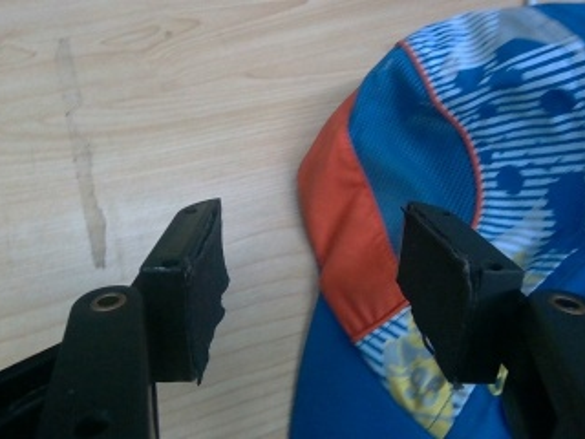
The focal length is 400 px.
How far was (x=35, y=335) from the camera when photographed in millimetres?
169

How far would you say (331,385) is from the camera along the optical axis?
158mm

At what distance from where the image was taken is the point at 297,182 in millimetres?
210

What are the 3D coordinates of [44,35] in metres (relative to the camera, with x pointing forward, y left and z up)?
(0.234, 0.151, 0.112)

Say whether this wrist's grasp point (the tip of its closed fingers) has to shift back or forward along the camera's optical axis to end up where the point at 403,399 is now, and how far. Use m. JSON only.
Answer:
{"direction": "forward", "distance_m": 0.030}

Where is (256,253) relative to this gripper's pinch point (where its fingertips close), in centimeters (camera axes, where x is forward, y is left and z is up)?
(7.9, 2.2, -0.9)

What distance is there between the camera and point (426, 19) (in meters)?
0.27

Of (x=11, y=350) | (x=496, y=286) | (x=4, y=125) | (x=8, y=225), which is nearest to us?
(x=496, y=286)

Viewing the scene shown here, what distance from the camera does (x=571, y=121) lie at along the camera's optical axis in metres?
0.14

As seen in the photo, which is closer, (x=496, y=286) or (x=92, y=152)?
(x=496, y=286)

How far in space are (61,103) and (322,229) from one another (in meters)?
0.16

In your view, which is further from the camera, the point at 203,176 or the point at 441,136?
the point at 203,176

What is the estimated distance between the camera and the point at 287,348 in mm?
176

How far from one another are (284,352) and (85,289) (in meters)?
0.10

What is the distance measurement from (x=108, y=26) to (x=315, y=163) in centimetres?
16.4

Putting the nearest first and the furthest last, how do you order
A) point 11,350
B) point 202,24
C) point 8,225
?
point 11,350 → point 8,225 → point 202,24

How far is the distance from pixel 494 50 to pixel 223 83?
141 mm

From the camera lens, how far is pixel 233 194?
20.4 centimetres

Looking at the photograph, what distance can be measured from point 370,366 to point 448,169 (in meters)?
0.09

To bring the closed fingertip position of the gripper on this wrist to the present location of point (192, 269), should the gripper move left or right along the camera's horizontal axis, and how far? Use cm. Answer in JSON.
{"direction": "left", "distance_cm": 2.4}

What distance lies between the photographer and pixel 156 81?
22.7cm

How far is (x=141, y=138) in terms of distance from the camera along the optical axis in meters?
0.21

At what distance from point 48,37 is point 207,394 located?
22.6 centimetres

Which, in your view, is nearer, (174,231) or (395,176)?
(174,231)

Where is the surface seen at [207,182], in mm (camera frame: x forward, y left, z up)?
(205, 44, 20)

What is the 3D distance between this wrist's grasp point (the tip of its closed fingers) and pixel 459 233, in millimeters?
41

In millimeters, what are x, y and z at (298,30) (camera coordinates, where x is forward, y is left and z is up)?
(252, -4, 120)
